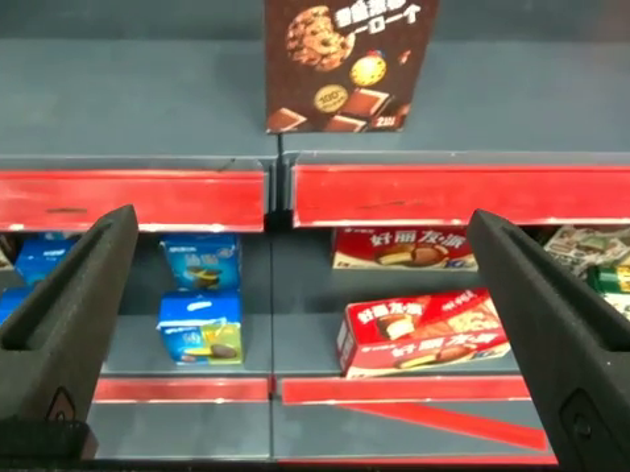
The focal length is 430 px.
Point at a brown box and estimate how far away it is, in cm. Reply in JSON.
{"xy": [345, 42], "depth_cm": 24.8}
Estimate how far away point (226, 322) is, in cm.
51.7
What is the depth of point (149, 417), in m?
0.787
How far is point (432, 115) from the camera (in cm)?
30.3
